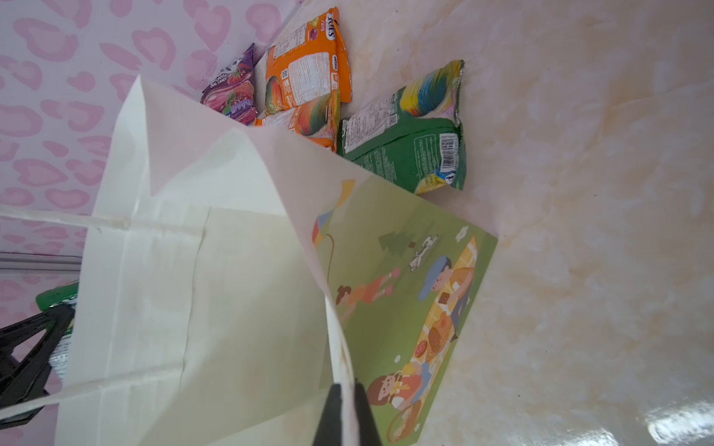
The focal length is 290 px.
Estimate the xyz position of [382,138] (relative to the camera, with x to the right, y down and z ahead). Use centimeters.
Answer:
(2.7, -8.4, 31.6)

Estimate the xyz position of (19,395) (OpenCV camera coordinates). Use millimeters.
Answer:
(-294, 140, 229)

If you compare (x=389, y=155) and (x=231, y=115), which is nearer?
(x=389, y=155)

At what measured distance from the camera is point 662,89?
0.241 metres

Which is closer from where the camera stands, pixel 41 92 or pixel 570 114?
pixel 570 114

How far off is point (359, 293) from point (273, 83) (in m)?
0.382

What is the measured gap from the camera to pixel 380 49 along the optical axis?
38.7 centimetres

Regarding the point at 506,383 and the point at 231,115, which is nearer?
the point at 506,383

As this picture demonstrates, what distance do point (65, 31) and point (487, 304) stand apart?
2.135 feet

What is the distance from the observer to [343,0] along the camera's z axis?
434mm

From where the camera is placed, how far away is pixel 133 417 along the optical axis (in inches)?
5.94

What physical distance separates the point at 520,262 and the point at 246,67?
501 mm

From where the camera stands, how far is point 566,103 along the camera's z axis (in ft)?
0.892

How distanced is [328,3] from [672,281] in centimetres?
50.2

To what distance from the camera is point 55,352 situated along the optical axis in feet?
0.840

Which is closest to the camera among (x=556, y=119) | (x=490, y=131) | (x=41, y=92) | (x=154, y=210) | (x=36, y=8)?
(x=154, y=210)

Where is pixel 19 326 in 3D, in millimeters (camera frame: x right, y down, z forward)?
(-317, 91, 250)

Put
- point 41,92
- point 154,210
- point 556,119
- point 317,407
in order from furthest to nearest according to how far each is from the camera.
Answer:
point 41,92
point 556,119
point 317,407
point 154,210

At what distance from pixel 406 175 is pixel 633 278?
196 mm

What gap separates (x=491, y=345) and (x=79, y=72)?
0.683 m

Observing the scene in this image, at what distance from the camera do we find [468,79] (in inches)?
12.64

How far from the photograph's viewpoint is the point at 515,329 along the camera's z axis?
10.38 inches

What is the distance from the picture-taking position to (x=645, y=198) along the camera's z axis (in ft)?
0.772
